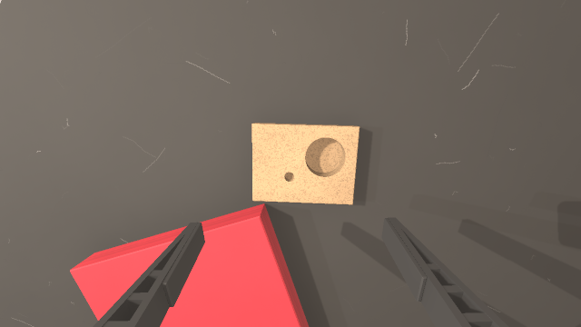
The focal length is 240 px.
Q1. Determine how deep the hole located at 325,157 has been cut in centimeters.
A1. 1.1cm

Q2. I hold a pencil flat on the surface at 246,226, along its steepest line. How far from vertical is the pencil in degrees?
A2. 89 deg

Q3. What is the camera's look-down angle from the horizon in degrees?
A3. 77 deg

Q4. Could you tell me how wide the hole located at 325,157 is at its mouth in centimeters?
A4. 2.6cm

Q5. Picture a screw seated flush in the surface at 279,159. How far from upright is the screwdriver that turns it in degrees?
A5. 0 deg

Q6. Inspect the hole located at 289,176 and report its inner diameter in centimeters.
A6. 0.7cm

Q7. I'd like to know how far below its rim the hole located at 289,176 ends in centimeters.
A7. 0.6cm

